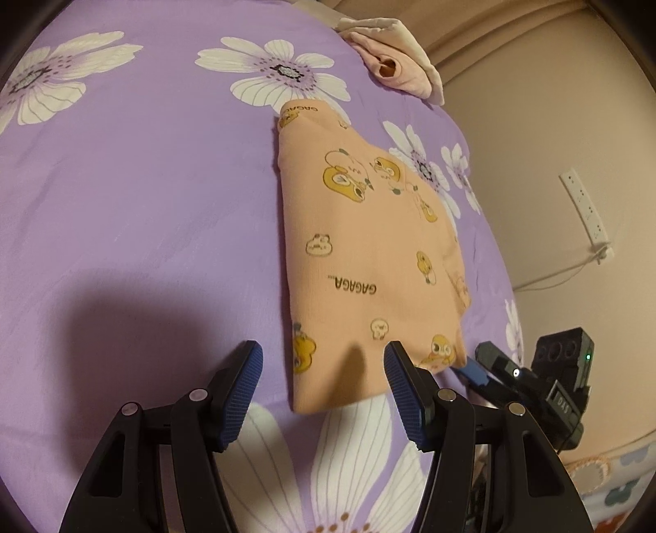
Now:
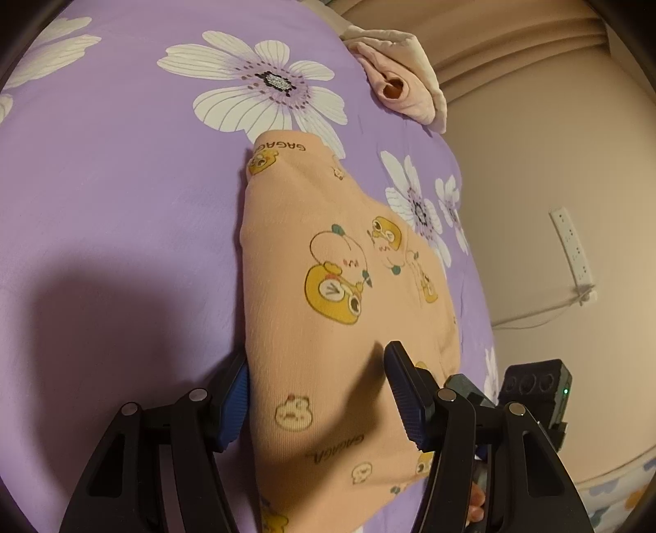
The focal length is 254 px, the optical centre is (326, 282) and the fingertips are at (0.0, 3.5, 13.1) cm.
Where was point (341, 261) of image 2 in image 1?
[347, 167]
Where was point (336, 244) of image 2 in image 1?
[344, 159]
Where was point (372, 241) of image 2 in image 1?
[374, 170]
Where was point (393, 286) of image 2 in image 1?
[394, 202]
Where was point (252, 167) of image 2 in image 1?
[282, 122]
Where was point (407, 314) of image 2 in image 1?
[408, 221]
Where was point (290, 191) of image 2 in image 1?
[308, 132]
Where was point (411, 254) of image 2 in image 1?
[411, 186]
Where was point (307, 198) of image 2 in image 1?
[321, 135]
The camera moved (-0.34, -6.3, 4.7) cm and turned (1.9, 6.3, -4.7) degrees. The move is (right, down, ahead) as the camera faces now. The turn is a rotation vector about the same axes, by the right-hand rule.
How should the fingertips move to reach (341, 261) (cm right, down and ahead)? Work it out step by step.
In image 1: (347, 167)
Lens distortion: too large to triangulate
Depth by eye ≈ 12.2 cm
Right of the camera = (x − centre x) × depth / focal length = (341 − 326) × 12.2 / 254 = 0.7 cm
Down from the camera = (y − centre y) × depth / focal length = (261 − 282) × 12.2 / 254 = -1.0 cm
Offset = (right, down, depth) − fingertips = (0.7, -1.0, 12.2) − (0.0, 3.5, 13.1) = (0.7, -4.5, -0.9) cm
Between the fingers? no
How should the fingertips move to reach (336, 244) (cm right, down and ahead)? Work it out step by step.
In image 1: (344, 159)
Lens distortion: too large to triangulate
Depth by eye ≈ 12.3 cm
Right of the camera = (x − centre x) × depth / focal length = (336 − 326) × 12.3 / 254 = 0.5 cm
Down from the camera = (y − centre y) × depth / focal length = (244 − 282) × 12.3 / 254 = -1.8 cm
Offset = (right, down, depth) − fingertips = (0.5, -1.8, 12.3) − (0.0, 3.5, 13.1) = (0.5, -5.3, -0.8) cm
Between the fingers? no
